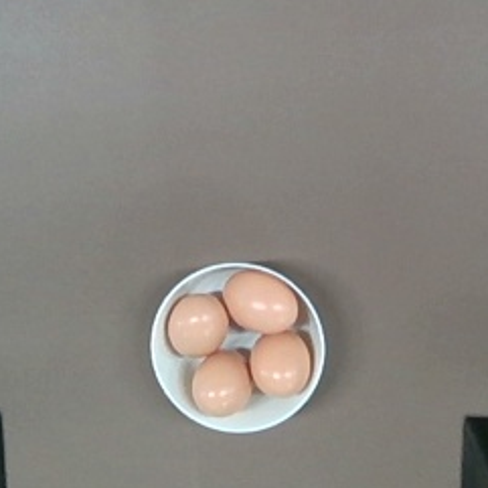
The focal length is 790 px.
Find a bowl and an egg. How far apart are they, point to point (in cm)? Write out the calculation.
Bowl: pixel (266, 412), depth ≈ 53.5 cm
Egg: pixel (260, 300), depth ≈ 52.2 cm
Difference in the image plane ≈ 7.9 cm
Depth difference = 53.5 − 52.2 = 1.3 cm
Distance = √(difference in the image plane² + depth difference²) = √(7.9² + 1.3²) = 8.0 cm
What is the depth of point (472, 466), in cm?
13.9
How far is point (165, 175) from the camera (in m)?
0.566
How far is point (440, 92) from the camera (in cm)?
55.1
